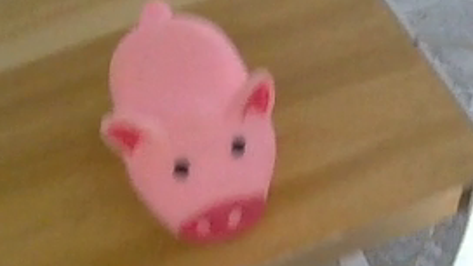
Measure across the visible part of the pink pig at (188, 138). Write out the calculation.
Physical size ≈ 4.4 cm
Edges: (174, 234), (207, 21)
Size in pixels = √((207 − 174)² + (234 − 21)²) = 216 px
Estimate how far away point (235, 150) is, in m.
0.128
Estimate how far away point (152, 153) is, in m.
0.125
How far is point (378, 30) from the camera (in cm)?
16.5
